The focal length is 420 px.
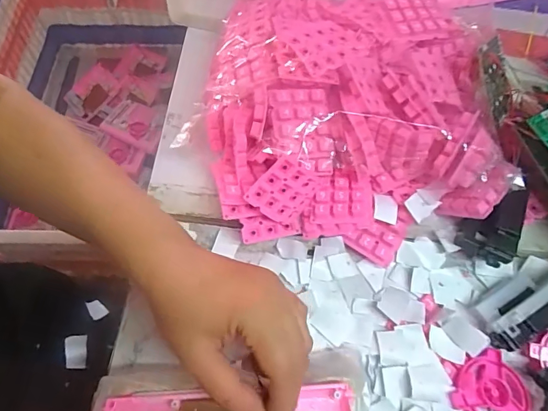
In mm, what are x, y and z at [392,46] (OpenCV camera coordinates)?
(108, -149, 385)

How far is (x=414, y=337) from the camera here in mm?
344

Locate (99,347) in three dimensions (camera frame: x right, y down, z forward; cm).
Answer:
(-17.3, 13.9, 41.3)

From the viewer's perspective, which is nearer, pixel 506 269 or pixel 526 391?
pixel 526 391

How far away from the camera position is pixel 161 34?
1234 millimetres

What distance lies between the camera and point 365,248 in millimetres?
371

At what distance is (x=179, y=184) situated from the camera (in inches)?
15.13

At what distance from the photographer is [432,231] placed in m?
0.39

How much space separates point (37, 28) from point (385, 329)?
1.26m

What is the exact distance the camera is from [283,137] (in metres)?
0.34

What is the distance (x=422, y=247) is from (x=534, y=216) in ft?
0.34

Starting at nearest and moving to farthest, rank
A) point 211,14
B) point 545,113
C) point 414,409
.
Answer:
point 414,409 → point 545,113 → point 211,14

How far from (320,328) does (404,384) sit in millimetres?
70

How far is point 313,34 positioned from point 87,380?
37.5 cm

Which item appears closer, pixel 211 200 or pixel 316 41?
pixel 316 41

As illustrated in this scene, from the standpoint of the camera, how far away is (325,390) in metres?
0.31

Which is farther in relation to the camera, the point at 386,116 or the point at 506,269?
the point at 506,269

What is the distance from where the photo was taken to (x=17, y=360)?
0.37m

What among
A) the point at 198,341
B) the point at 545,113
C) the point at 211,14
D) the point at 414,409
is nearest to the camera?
the point at 198,341

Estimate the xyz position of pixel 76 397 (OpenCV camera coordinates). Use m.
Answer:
(-0.181, 0.173, 0.382)

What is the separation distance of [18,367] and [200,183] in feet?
0.75

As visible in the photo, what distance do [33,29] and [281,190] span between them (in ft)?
3.75

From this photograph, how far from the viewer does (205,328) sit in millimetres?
253
